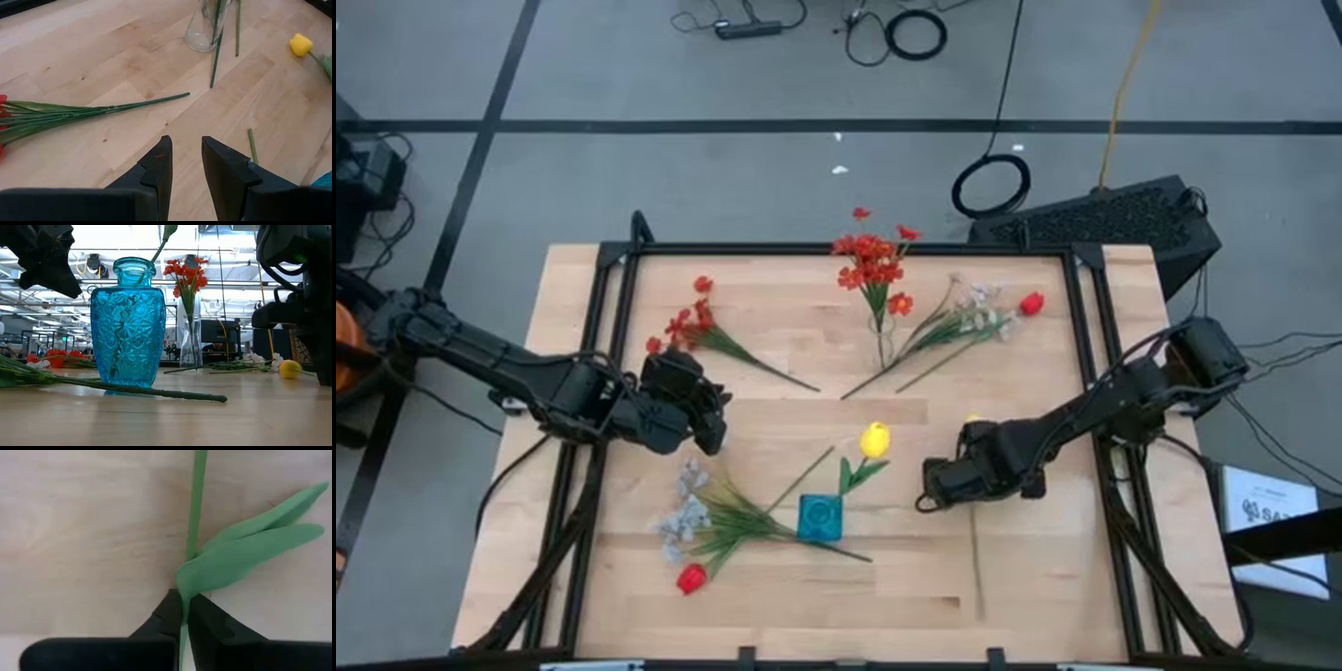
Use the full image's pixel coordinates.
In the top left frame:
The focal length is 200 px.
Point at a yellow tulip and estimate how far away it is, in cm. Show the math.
Position in the image: (301, 45)
Edge pixels: (292, 38), (308, 53)
Size in the image = √((308 - 292)² + (53 - 38)²) = 22 px
Actual size ≈ 4.5 cm
Depth = focal length · actual size / size in the image = 200 · 4.5 / 22 = 40.9 cm
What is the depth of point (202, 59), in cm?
35.2
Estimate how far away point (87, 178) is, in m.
0.232
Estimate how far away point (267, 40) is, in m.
0.414
